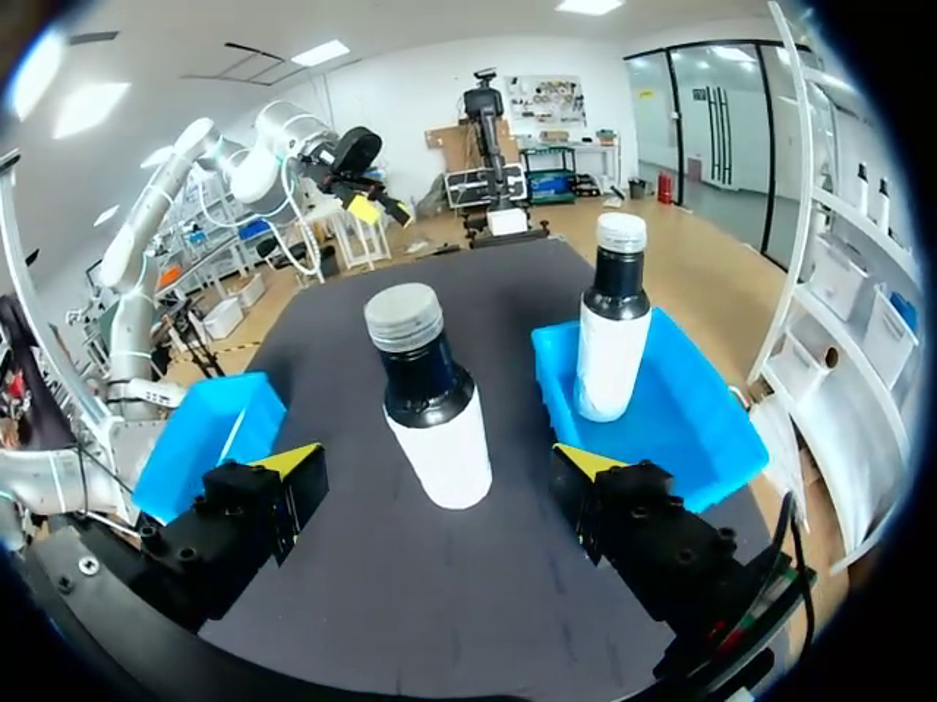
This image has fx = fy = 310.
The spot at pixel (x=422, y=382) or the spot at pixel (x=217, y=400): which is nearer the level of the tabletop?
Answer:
The spot at pixel (x=217, y=400).
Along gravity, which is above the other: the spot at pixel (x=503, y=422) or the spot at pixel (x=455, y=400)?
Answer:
The spot at pixel (x=455, y=400).
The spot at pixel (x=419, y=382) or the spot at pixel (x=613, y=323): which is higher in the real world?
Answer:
The spot at pixel (x=419, y=382).
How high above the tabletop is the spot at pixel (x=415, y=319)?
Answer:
192 millimeters.
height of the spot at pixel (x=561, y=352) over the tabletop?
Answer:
42 millimeters.
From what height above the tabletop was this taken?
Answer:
271 millimeters.
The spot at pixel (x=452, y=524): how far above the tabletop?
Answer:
0 millimeters.
